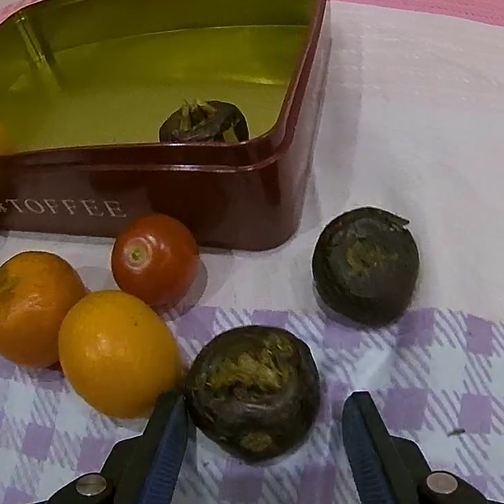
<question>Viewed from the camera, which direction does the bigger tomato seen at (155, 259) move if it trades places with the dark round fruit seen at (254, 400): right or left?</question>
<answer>right</answer>
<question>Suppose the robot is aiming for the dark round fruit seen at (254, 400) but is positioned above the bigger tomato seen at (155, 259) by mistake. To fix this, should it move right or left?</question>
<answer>right</answer>
